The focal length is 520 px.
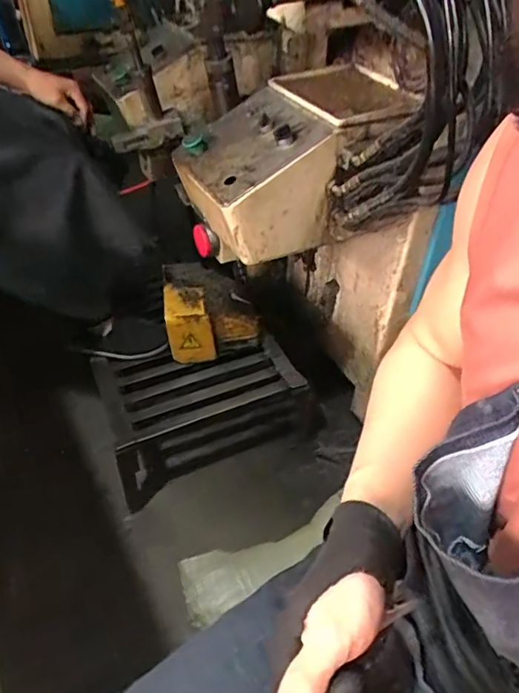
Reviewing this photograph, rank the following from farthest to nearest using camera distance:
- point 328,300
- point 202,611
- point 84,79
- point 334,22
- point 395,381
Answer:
1. point 84,79
2. point 328,300
3. point 334,22
4. point 202,611
5. point 395,381

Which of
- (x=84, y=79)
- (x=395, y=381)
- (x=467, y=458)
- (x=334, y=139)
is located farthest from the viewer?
(x=84, y=79)

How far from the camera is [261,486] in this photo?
1.377 metres

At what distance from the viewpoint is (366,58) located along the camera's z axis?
1.003 metres

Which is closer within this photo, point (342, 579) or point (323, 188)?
point (342, 579)

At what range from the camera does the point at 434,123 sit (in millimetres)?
609

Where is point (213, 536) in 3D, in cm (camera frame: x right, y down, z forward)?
(-11.5, 47.6, 130.7)

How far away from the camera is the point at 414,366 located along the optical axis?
46.4 centimetres

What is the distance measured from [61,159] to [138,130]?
20.4 centimetres

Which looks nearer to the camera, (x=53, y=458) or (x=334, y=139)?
(x=334, y=139)

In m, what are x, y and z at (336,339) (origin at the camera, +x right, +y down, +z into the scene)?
(0.210, -0.019, 1.426)

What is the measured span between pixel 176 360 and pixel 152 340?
6.02 inches

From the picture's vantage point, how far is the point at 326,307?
4.600ft

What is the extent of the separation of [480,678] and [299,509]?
957 mm

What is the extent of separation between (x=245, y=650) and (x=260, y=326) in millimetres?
931

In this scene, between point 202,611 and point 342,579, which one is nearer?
point 342,579

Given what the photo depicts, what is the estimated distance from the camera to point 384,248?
1.133 metres

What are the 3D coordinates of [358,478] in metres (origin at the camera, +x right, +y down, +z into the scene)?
(0.073, 0.097, 0.384)

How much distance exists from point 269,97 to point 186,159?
7.39 inches

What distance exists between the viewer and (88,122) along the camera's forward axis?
1.144 m

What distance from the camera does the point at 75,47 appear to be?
74.51 inches

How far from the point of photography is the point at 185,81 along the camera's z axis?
124.7 centimetres

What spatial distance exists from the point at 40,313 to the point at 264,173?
2.126 feet
